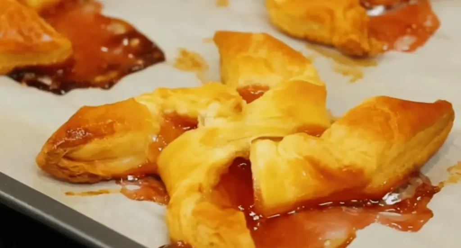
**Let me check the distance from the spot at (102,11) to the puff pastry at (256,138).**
10 centimeters

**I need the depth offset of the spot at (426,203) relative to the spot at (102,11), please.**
-7 centimeters

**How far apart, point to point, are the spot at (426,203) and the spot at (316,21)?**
8 centimeters

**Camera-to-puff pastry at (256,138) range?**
21 centimeters

